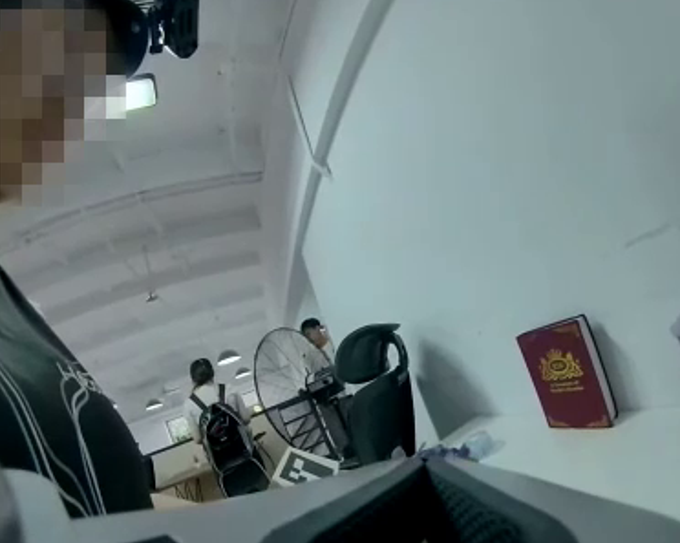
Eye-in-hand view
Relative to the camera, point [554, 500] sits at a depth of 4.7 cm.
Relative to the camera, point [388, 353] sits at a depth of 84.2 cm.
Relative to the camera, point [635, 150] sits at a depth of 25.4 cm.
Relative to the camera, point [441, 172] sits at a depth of 68.8 cm.
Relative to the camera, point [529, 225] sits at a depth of 46.7 cm.
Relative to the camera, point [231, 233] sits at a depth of 383.2 cm.
